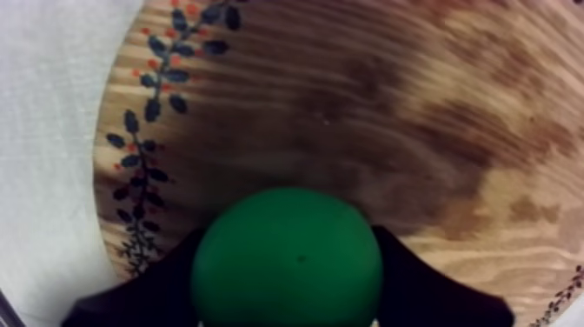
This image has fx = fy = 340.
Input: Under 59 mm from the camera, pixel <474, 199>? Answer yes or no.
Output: No
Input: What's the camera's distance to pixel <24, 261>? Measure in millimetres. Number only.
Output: 144
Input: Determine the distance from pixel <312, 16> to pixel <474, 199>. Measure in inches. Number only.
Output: 4.1
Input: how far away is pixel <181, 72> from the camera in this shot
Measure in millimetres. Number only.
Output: 101
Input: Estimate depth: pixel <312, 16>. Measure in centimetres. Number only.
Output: 9.8
